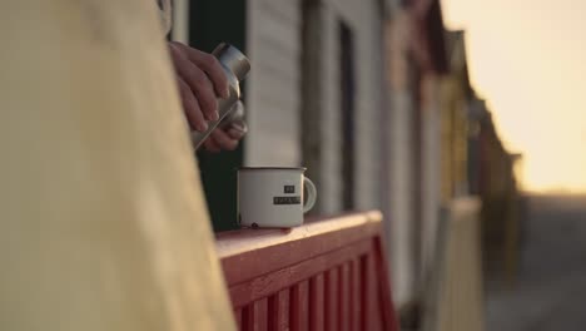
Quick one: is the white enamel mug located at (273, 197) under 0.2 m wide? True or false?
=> true
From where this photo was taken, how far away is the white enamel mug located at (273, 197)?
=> approximately 1.67 m
